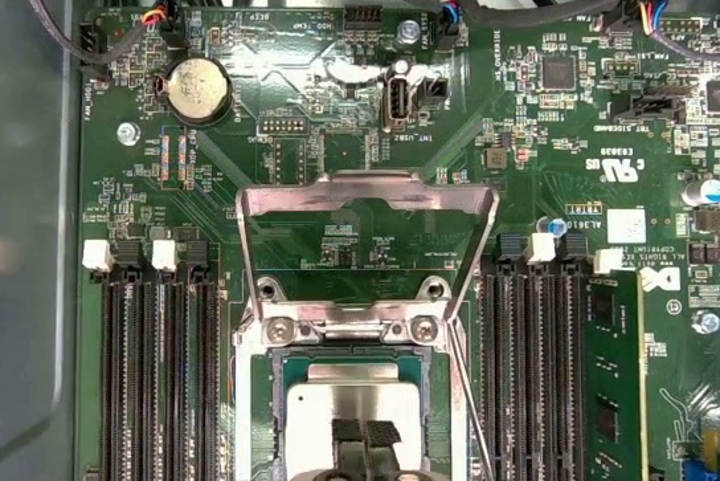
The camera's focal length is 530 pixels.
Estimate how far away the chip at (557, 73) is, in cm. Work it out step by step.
Real span: about 1.2 cm
Endpoints: (541, 73), (575, 73)
Span in pixels = 575 - 541 = 34 px
Depth = focal length * real span / span in pixels = 530 * 1.2 / 34 = 18.7 cm
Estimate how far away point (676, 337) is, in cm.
17.6
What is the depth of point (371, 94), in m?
0.178
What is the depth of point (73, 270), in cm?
17.0
